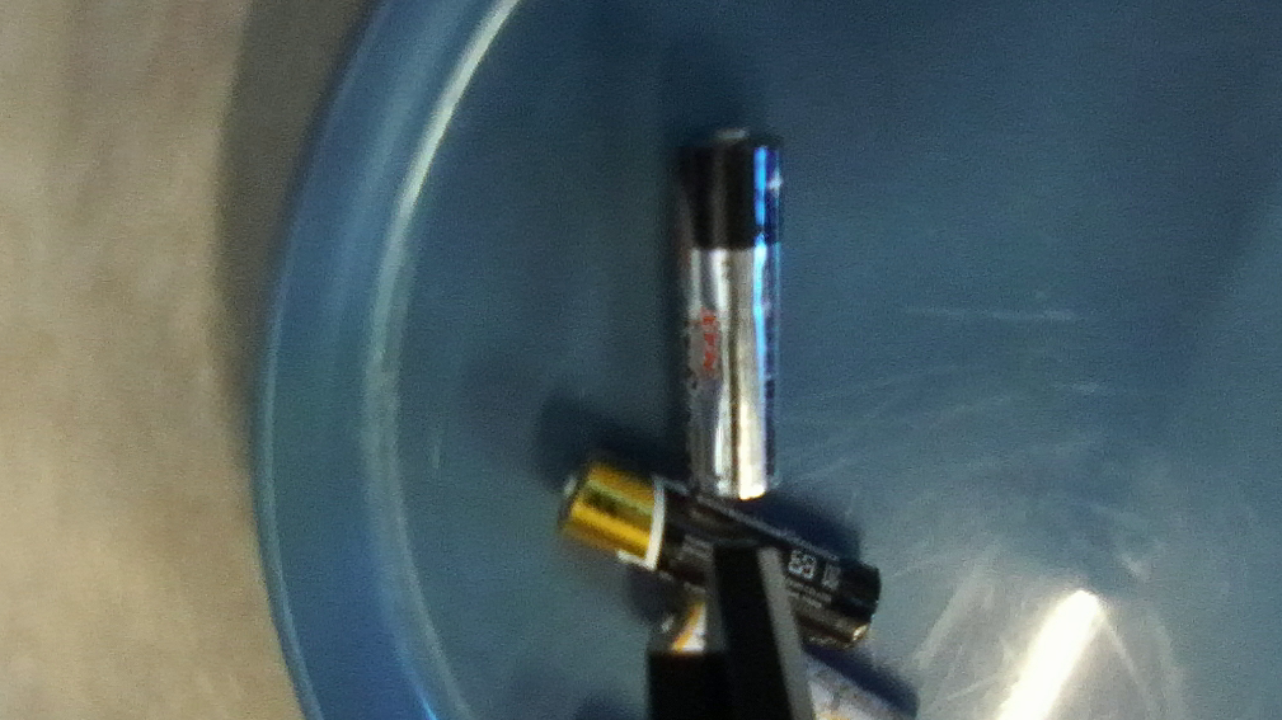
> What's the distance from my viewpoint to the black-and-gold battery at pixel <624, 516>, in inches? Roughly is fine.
Depth: 8 in.
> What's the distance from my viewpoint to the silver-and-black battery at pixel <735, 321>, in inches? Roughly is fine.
Depth: 7 in.
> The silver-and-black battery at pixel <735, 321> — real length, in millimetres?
Probably 51 mm.
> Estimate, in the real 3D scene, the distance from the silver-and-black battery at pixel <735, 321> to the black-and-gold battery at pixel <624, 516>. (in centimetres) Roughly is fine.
It's about 3 cm.
